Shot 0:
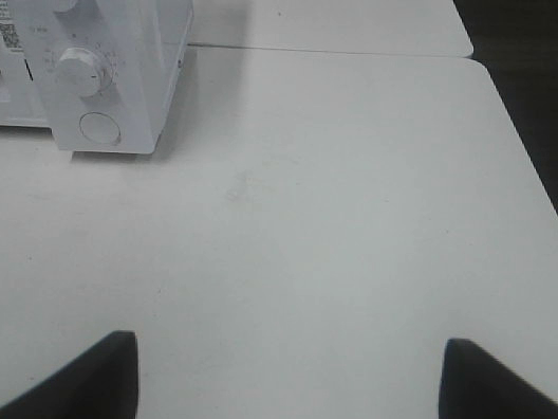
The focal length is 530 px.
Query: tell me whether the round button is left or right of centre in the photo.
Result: left
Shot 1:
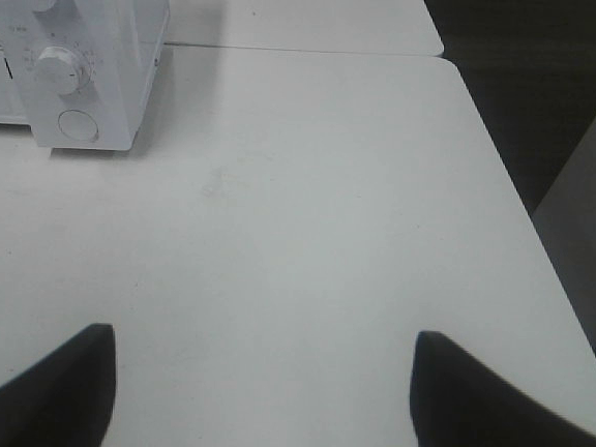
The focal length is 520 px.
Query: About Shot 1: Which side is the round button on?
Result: left
